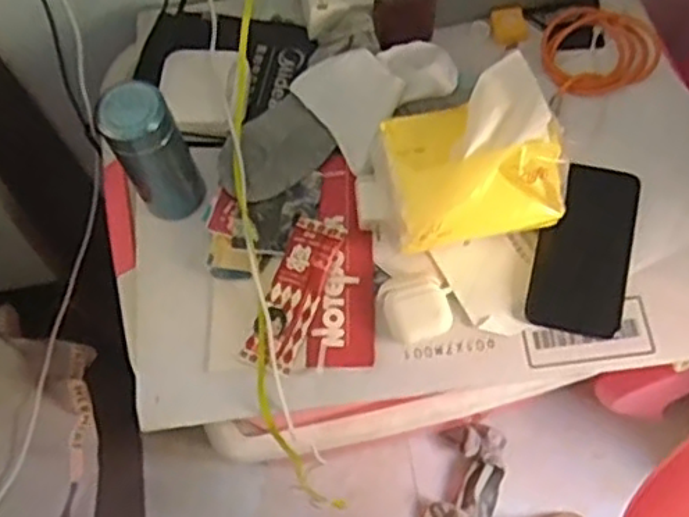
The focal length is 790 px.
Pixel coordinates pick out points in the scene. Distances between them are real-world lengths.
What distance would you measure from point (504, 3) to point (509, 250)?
259 mm

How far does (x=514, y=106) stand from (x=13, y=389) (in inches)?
22.96

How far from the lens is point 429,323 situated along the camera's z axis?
0.638 meters

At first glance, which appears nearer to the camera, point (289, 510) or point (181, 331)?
point (181, 331)

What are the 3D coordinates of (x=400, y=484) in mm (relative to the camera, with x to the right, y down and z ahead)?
(85, 341, 1196)

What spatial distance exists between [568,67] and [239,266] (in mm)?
365

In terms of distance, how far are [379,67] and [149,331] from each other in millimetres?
310

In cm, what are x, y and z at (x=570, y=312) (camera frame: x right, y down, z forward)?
(20.8, 4.9, 72.8)

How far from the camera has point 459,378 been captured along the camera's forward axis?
0.644m

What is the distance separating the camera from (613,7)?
763mm

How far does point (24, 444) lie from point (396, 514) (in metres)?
0.573

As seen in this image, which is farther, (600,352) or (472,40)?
(472,40)

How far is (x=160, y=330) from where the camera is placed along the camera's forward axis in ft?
2.209

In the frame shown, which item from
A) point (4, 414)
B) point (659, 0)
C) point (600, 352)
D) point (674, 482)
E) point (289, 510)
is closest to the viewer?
point (674, 482)

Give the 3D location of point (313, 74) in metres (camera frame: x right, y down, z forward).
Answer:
(-0.028, -0.167, 0.720)

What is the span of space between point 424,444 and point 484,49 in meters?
0.640

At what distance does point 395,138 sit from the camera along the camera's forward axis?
0.633m

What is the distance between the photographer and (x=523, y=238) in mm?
675

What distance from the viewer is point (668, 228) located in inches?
26.71

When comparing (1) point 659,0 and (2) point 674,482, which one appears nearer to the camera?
(2) point 674,482

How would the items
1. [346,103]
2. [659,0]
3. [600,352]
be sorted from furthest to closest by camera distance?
1. [659,0]
2. [346,103]
3. [600,352]

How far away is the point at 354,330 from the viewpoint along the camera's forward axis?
649mm

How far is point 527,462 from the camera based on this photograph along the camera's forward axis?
117.3 centimetres
